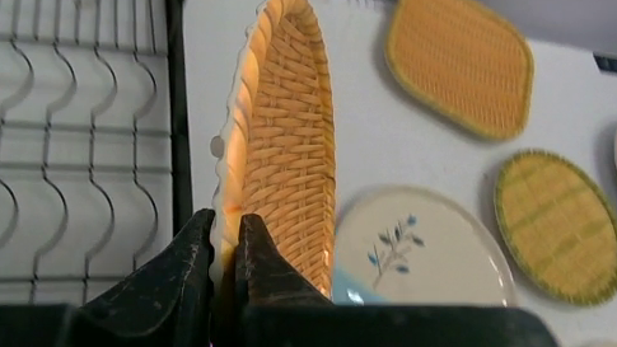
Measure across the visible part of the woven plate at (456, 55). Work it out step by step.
Physical size ≈ 19.6 cm
Edges: (395, 17), (529, 101)
Apparent size = √((529 - 395)² + (101 - 17)²) = 158 px
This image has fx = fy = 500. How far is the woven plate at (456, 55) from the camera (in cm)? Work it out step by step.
Depth = focal length · physical size / apparent size = 500 · 19.6 / 158 = 62.0 cm
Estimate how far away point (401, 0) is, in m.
0.59
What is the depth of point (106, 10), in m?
0.48
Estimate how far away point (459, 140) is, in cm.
57.0
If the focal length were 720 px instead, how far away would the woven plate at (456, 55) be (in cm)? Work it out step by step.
Depth = focal length · physical size / apparent size = 720 · 19.6 / 158 = 89.3 cm
